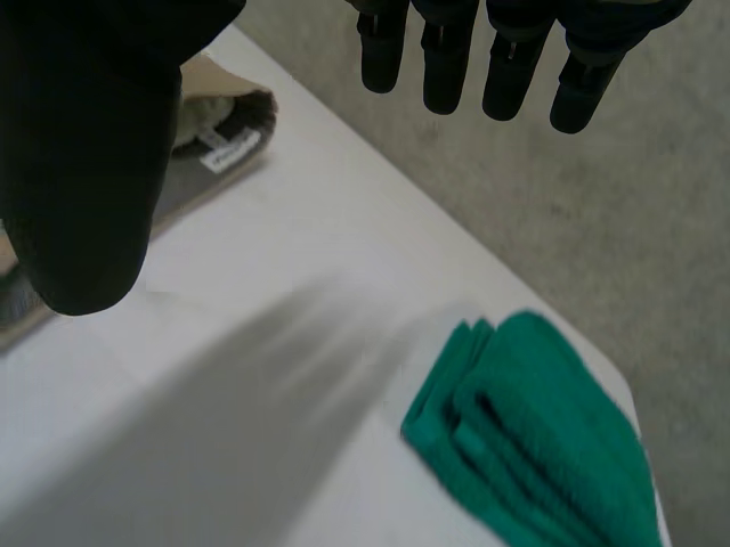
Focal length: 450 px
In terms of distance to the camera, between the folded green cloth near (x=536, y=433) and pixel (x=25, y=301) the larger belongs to the folded green cloth near (x=536, y=433).
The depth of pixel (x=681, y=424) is 63 centimeters.
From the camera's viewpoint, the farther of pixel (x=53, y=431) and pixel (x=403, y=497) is pixel (x=403, y=497).
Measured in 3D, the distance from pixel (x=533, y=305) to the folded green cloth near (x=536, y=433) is 37 centimeters.
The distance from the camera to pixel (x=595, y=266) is 62 centimeters.
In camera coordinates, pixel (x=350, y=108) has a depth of 69 centimeters.
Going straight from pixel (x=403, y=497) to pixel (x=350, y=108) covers 58 centimeters.
